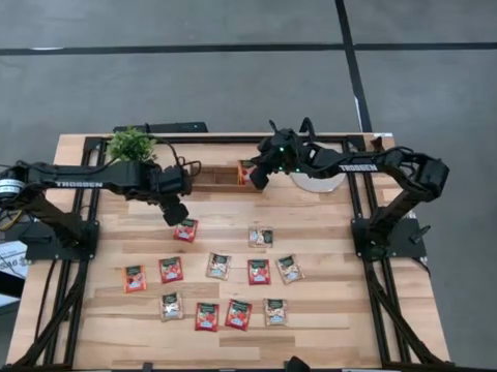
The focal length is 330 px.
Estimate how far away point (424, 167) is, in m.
0.695
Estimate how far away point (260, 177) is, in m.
0.943
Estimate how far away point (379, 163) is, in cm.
71.6
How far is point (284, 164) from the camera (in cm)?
92.3
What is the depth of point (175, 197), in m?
0.882
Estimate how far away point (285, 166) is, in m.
0.925
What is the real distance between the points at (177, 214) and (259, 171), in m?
0.265
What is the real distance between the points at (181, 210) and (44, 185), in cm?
33.2
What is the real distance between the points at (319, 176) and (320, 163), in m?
0.037
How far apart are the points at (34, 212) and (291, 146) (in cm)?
64.1
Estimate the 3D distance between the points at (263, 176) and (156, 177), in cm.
33.6
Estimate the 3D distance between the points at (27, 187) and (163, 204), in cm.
33.0
